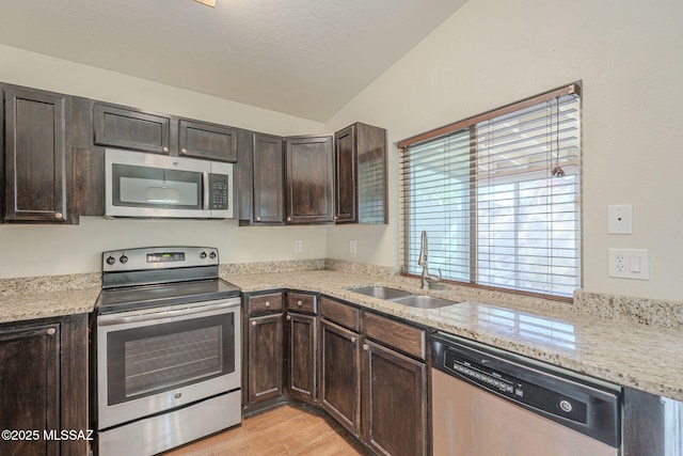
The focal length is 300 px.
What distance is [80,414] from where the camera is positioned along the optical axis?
1638mm

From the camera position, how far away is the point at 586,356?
0.95 m

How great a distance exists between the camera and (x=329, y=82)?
8.61 ft

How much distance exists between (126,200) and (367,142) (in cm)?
174

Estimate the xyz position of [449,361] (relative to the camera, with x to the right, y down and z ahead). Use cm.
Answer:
(46, 57, 129)

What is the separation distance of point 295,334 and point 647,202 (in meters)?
2.11

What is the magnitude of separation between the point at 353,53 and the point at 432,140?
0.89m

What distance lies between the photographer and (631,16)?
1285 mm

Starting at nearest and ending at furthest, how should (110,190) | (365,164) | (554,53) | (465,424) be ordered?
(465,424), (554,53), (110,190), (365,164)

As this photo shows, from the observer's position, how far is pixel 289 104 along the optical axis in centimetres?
291

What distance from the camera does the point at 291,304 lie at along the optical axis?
2305 millimetres

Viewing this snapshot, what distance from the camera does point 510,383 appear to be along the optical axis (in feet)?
3.53

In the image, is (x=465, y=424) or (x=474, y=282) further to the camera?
(x=474, y=282)

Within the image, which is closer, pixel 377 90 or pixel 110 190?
pixel 110 190

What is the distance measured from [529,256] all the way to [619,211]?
1.48ft

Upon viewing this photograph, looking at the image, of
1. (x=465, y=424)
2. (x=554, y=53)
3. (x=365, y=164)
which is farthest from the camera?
(x=365, y=164)

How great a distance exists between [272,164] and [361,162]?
78 centimetres

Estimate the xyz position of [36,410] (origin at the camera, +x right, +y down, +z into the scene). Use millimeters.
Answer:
(-1556, 932, 1555)

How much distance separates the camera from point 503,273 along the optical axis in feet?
5.90

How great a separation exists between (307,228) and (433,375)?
6.94 feet

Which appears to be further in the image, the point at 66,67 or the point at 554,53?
the point at 66,67

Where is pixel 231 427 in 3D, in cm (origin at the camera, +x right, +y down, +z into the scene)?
(-75, 136, 208)

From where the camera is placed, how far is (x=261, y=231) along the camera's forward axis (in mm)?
2930
